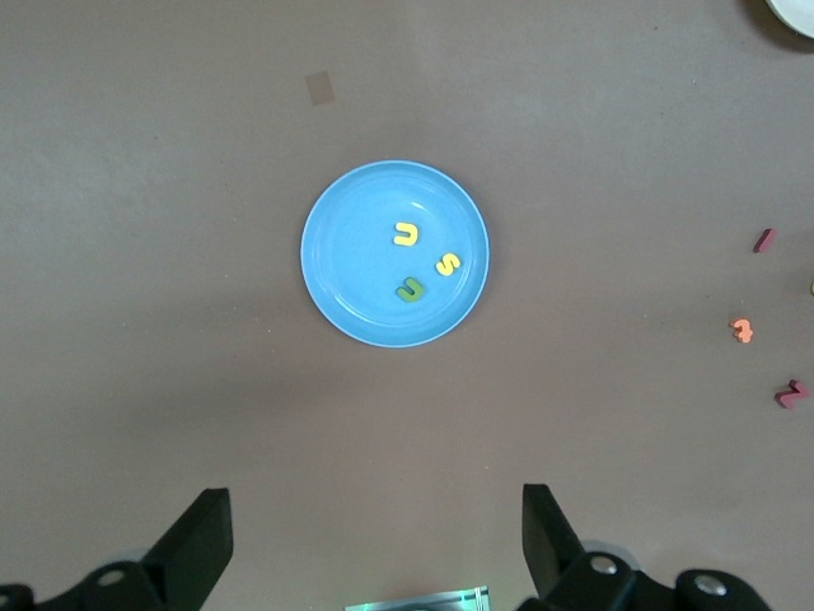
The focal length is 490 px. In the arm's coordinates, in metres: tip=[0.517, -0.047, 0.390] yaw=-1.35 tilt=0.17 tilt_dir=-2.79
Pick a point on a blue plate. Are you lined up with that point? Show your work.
Blue plate: at (391, 285)
Spot straight below the gripper: (392, 276)
Error right in the image ≈ -0.002 m
Error up in the image ≈ -0.010 m
Image right, in the arm's axes = (cos(yaw), sin(yaw)) = (cos(-1.35), sin(-1.35)) = (0.219, -0.976)
Image up, in the arm's axes = (-sin(yaw), cos(yaw)) = (0.976, 0.219)
Move = error right × image right + error up × image up = -0.002 × (0.219, -0.976) + (-0.010) × (0.976, 0.219) = (-0.010, 0.000) m
New position = tip + move = (0.517, -0.047) + (-0.010, 0.000) = (0.507, -0.047) m
Distance to move = √((-0.010)² + 0.000²) = 0.010 m
Lined up (within 0.02 m)? 0.010 < 0.02, so yes
